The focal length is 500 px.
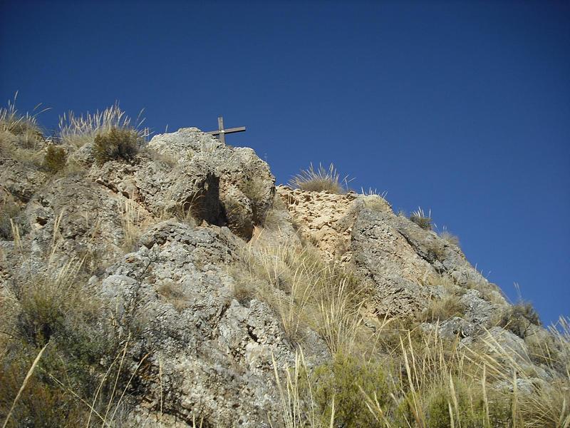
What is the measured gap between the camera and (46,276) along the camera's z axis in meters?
4.57

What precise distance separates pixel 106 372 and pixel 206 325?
113cm

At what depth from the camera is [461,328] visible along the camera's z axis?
23.0 ft

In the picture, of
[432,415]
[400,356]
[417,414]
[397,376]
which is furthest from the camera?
[400,356]

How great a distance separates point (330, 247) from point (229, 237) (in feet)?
9.76

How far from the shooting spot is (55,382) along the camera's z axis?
12.6ft

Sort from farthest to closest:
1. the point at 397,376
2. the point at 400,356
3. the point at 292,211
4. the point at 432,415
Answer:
the point at 292,211 → the point at 400,356 → the point at 397,376 → the point at 432,415

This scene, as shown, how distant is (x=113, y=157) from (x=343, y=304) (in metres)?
4.00

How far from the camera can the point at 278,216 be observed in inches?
359

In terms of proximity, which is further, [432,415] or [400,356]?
[400,356]

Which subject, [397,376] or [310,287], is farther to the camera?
[310,287]

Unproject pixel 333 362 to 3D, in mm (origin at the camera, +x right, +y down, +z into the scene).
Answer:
(439, 1336, 4539)

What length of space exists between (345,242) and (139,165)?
389cm

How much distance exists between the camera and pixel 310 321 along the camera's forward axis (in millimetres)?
5770

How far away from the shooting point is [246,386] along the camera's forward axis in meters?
4.44

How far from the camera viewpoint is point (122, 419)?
3926 millimetres

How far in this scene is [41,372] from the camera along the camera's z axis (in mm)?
3820

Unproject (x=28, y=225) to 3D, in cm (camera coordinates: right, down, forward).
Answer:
(-300, 14, 589)

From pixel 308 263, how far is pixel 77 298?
398cm

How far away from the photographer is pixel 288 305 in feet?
19.2

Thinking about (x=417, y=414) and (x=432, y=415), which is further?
(x=432, y=415)

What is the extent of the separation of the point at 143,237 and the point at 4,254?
1.47 metres

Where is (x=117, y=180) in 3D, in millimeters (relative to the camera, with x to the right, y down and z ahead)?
(-2371, -470, 7164)
